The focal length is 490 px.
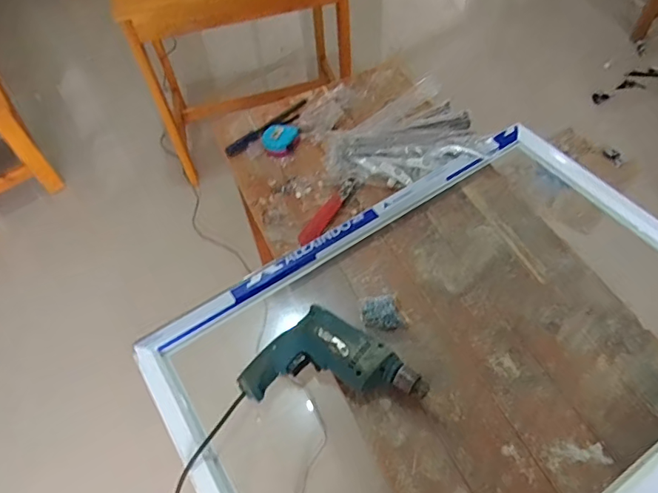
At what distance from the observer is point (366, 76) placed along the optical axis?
115.6 centimetres

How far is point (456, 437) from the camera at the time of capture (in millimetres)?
687

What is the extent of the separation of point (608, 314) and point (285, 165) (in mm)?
647

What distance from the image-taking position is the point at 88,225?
6.934ft

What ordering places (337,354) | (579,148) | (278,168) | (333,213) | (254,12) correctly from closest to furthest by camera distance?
1. (337,354)
2. (333,213)
3. (278,168)
4. (254,12)
5. (579,148)

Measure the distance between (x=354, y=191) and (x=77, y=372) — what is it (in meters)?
1.542

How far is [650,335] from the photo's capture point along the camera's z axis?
2.410ft

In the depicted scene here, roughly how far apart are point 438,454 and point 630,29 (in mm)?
2223

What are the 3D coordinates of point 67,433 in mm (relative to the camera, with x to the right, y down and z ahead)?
(-966, 692, 1806)

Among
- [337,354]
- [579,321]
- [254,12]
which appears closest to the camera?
[337,354]

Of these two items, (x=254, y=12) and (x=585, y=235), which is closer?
(x=254, y=12)

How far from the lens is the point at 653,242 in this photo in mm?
799

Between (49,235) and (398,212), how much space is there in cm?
178.4

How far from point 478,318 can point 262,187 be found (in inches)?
19.42

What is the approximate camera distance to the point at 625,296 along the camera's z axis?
1599 mm

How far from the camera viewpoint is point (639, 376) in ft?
2.309

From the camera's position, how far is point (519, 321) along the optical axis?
0.769 meters

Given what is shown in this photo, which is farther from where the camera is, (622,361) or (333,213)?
(333,213)

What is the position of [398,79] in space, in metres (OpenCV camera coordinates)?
(0.157, -0.378, 1.099)

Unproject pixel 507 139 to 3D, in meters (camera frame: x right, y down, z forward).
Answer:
(0.347, -0.209, 0.945)

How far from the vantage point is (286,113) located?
3.478ft

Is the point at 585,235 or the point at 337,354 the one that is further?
the point at 585,235

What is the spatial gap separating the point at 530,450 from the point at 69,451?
67.39 inches
